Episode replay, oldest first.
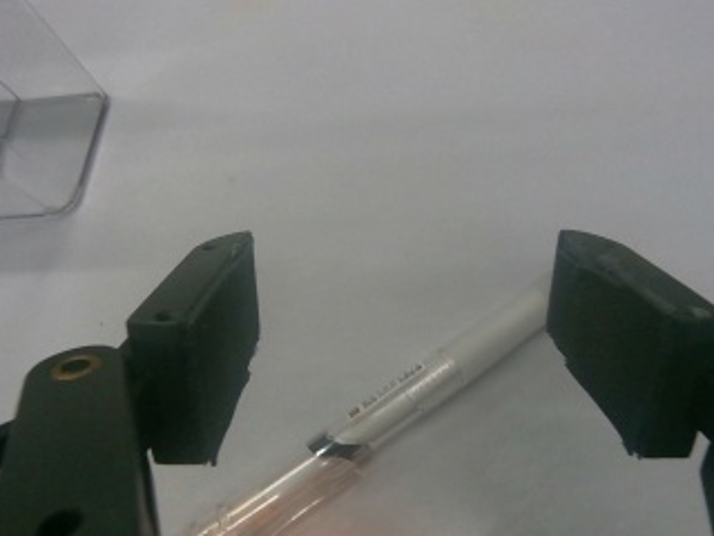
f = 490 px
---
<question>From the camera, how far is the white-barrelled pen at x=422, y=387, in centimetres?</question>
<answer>13.3 cm, roughly.</answer>
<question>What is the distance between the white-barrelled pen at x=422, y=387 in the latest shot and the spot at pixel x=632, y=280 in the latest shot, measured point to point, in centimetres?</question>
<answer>Looks like 7.0 cm.</answer>
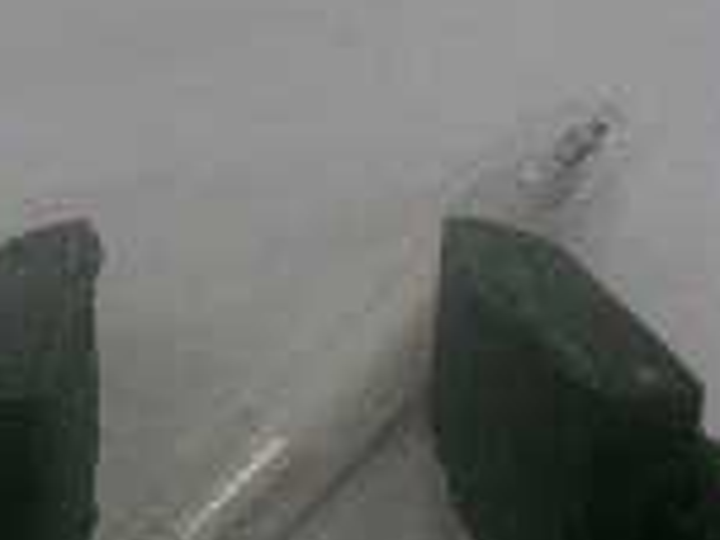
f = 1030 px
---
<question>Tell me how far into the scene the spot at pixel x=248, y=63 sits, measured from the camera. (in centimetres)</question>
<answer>Looks like 12.9 cm.</answer>
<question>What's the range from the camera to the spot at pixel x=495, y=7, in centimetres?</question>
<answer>Approximately 13.4 cm.</answer>
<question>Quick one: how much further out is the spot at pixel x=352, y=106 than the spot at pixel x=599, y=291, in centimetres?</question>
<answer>4.0 cm.</answer>
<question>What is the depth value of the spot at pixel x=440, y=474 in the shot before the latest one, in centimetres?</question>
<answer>Depth: 12.4 cm.</answer>
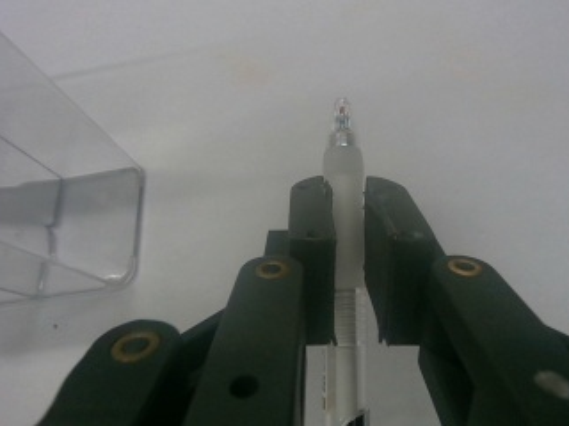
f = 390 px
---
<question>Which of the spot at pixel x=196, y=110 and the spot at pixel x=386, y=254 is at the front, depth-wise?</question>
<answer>The spot at pixel x=386, y=254 is in front.</answer>
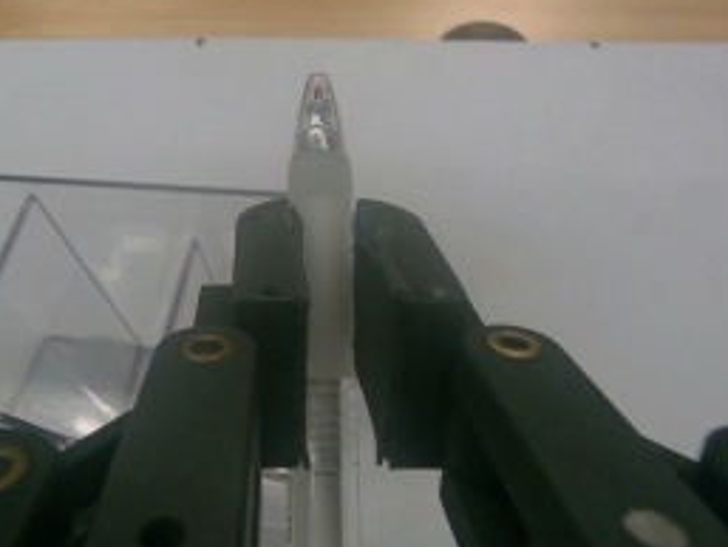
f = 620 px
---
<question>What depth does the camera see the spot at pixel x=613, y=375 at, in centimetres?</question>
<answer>Its depth is about 23.0 cm.</answer>
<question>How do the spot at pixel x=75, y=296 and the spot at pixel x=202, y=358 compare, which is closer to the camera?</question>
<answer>The spot at pixel x=202, y=358 is closest.</answer>
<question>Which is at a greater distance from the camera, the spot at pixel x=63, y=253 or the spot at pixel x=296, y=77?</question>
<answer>The spot at pixel x=296, y=77, I'd say.</answer>
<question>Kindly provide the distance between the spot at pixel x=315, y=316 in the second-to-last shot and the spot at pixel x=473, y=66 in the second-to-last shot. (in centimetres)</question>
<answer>The distance is about 15.6 cm.</answer>
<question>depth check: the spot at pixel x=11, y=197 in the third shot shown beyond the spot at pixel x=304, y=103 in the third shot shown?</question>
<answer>No</answer>
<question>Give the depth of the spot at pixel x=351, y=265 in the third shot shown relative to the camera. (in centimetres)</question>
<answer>Somewhere near 9.7 cm.</answer>
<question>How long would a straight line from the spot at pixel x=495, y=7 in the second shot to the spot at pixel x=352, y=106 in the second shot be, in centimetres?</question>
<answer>It's about 2.3 cm.</answer>
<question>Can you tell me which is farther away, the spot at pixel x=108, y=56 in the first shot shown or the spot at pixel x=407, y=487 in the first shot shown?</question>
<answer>The more distant is the spot at pixel x=108, y=56 in the first shot shown.</answer>
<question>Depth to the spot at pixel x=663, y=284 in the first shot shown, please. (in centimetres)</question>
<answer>Somewhere near 7.4 cm.</answer>
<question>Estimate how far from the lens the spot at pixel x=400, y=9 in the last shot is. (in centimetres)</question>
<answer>I'd say 36.7 cm.</answer>
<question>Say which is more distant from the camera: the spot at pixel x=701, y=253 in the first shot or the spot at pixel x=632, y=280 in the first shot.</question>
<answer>The spot at pixel x=701, y=253 in the first shot is deeper.</answer>
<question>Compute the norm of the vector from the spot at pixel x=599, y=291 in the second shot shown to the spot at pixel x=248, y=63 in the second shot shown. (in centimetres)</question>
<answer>approx 5.9 cm</answer>
